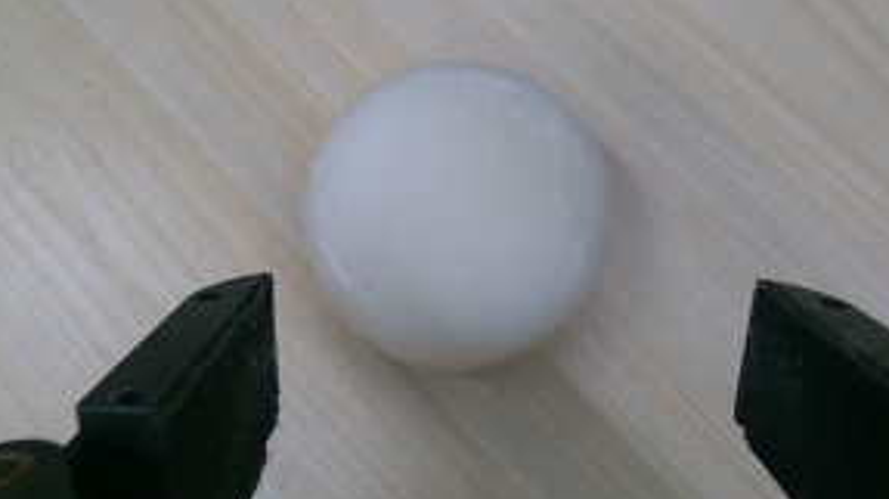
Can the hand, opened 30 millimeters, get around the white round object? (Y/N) N
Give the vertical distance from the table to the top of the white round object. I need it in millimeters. approx. 36 millimeters
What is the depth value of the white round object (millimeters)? approx. 134 millimeters
